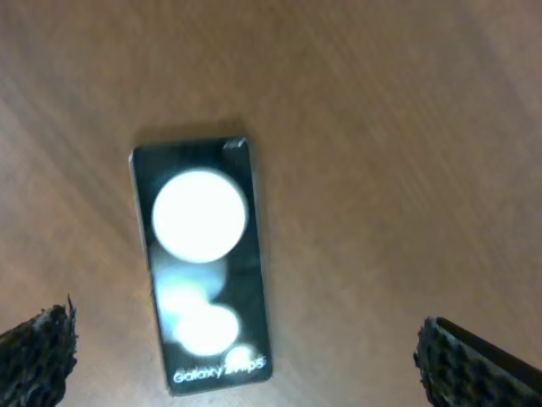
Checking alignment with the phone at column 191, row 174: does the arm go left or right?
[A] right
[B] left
B
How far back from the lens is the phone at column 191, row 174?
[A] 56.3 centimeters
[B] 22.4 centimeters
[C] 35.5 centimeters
B
